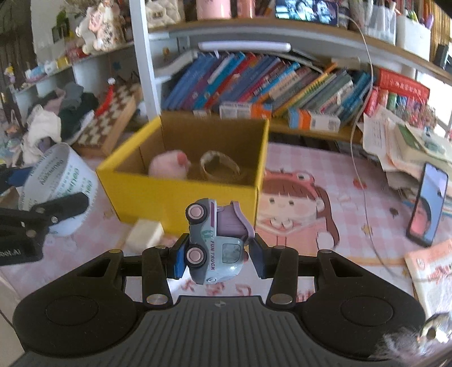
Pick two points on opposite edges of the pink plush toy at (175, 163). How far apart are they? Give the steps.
Actual span ≈ 7.3 cm
Edges: (150, 162), (190, 165)
Span in the image = √((190 - 150)² + (165 - 162)²) = 40 px
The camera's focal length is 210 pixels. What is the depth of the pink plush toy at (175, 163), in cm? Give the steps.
Depth = focal length × actual span / span in the image = 210 × 7.3 / 40 = 38.3 cm
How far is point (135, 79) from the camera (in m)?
0.653
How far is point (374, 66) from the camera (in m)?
0.427
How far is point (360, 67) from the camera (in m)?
0.447
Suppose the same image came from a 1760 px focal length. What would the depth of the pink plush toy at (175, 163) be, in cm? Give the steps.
Depth = focal length × actual span / span in the image = 1760 × 7.3 / 40 = 321.2 cm
